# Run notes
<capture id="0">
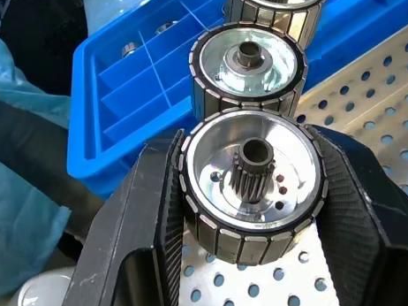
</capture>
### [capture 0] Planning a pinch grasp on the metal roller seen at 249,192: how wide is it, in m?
0.033 m

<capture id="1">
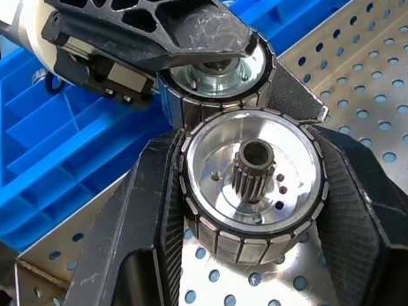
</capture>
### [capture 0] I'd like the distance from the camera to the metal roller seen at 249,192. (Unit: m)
0.081 m

